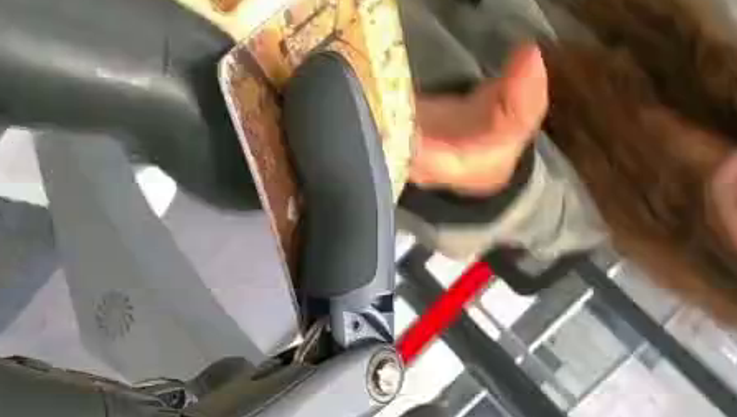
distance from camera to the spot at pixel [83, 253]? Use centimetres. 141
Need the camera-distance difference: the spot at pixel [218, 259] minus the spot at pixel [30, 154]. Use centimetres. 107
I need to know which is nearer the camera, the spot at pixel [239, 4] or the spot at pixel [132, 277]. spot at pixel [239, 4]
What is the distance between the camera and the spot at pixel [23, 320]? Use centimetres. 205
